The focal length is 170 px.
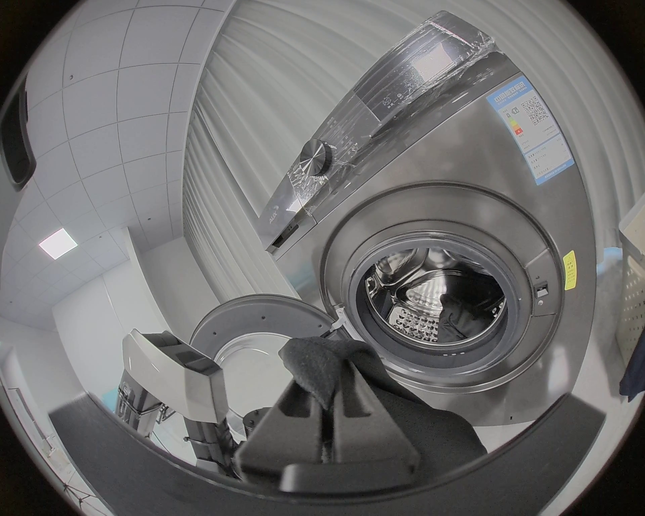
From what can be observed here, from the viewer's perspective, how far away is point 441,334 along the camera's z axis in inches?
16.24

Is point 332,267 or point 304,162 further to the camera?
point 332,267

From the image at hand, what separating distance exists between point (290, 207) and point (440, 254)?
437 millimetres

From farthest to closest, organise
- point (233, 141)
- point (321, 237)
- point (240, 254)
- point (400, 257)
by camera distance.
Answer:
point (240, 254), point (233, 141), point (400, 257), point (321, 237)

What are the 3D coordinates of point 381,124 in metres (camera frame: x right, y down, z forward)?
(0.071, -0.162, 0.174)

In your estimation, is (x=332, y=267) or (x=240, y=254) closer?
(x=332, y=267)

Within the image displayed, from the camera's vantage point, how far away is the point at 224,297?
3044 millimetres

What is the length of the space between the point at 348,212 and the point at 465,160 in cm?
17.7

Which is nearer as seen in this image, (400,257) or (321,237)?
(321,237)

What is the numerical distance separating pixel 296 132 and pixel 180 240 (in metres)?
4.378

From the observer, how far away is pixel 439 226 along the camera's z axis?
20.6cm

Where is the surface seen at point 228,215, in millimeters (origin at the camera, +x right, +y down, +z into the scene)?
(-948, -429, 1603)

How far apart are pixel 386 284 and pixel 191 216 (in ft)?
10.872

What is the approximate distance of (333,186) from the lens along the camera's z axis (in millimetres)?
261

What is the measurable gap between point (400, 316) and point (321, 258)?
0.427 metres

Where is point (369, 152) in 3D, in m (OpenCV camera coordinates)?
(0.061, -0.140, 0.206)

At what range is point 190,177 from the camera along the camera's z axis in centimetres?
204.1

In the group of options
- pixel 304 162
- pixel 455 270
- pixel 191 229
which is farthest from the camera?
pixel 191 229

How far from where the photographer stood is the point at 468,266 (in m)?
0.422

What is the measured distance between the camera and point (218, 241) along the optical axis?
2062 millimetres

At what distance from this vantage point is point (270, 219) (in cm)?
40.1

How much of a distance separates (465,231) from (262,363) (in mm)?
439

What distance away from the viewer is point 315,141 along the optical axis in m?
0.234
